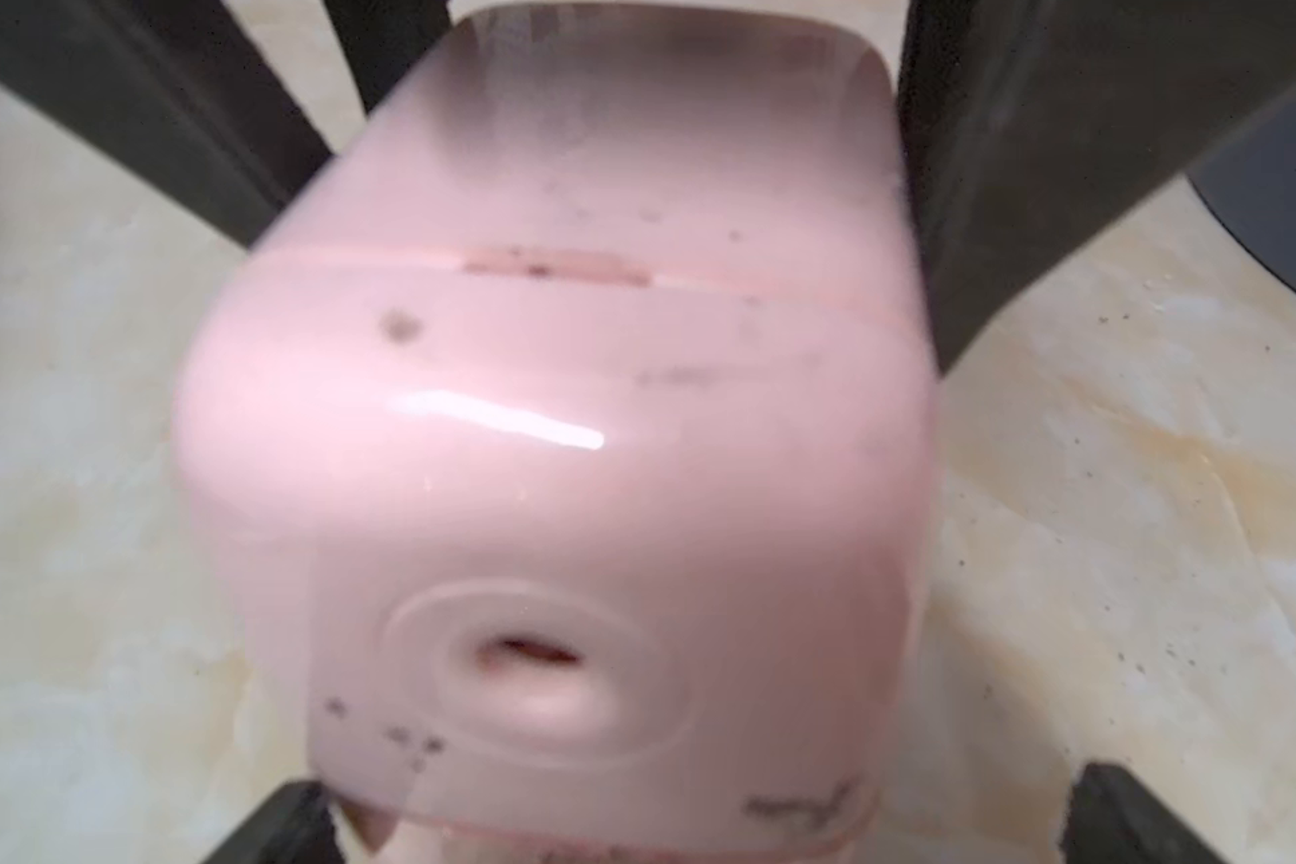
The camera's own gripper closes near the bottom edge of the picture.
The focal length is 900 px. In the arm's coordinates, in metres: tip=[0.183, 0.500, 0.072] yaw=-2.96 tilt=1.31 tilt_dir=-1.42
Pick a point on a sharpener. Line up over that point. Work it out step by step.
Sharpener: pixel (568, 449)
Going straight down, the gripper lands at: (699, 848)
Offset right in the image ≈ -0.014 m
Offset up in the image ≈ -0.001 m
Image right, in the arm's axes = (cos(yaw), sin(yaw)) = (cos(-2.96), sin(-2.96)) = (-0.984, -0.181)
Image up, in the arm's axes = (-sin(yaw), cos(yaw)) = (0.181, -0.984)
Move = offset right × image right + offset up × image up = -0.014 × (-0.984, -0.181) + (-0.001) × (0.181, -0.984) = (0.014, 0.004) m
Target = tip + move = (0.183, 0.500) + (0.014, 0.004) = (0.197, 0.504) m
Distance to move = √(0.014² + 0.004²) = 0.015 m
Already lined up (within 0.02 m)? 0.015 < 0.02, so yes
